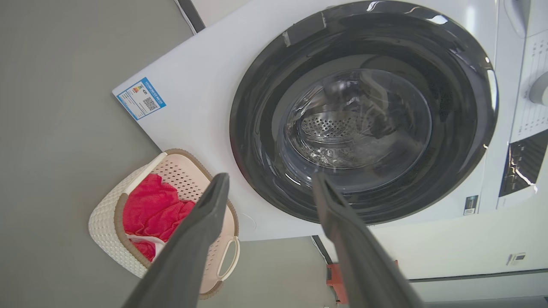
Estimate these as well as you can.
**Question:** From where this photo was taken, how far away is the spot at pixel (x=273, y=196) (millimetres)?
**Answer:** The camera is 581 mm from the spot at pixel (x=273, y=196).

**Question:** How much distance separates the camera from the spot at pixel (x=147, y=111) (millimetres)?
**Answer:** Estimated at 474 mm.

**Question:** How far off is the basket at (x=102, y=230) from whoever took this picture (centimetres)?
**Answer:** That's 36.6 cm.

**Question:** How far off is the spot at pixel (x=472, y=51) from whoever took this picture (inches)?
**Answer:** Depth: 12.0 in.

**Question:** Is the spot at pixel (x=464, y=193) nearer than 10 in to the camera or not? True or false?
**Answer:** false

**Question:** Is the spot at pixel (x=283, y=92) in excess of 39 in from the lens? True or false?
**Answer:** false

